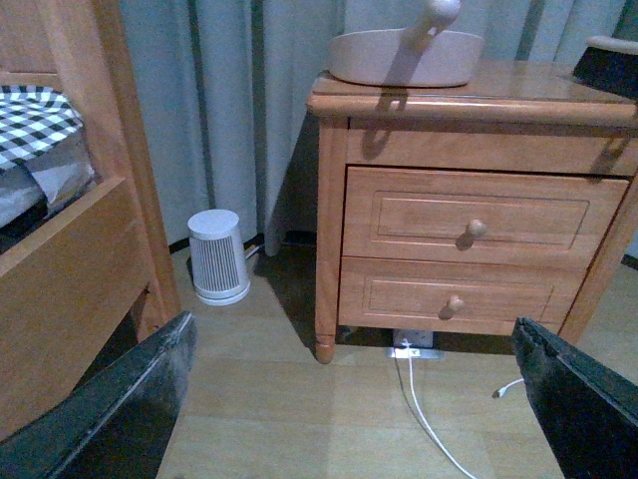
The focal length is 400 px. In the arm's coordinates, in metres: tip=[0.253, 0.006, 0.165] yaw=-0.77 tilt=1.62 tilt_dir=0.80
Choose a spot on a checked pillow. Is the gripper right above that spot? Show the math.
Checked pillow: at (35, 120)
Going straight down, the gripper lands: below the picture
Error right in the picture ~ -0.286 m
Error up in the picture ~ 0.321 m
Picture right, in the arm's axes = (cos(yaw), sin(yaw)) = (cos(-0.77), sin(-0.77)) = (0.718, -0.696)
Picture up, in the arm's axes = (-sin(yaw), cos(yaw)) = (0.696, 0.718)
Move = error right * picture right + error up * picture up = -0.286 * (0.718, -0.696) + 0.321 * (0.696, 0.718) = (0.018, 0.430) m
New position = tip + move = (0.253, 0.006) + (0.018, 0.430) = (0.271, 0.436) m
Distance to move = sqrt(0.018**2 + 0.430**2) = 0.430 m
Lined up (within 0.02 m)? 0.430 >= 0.02, so no
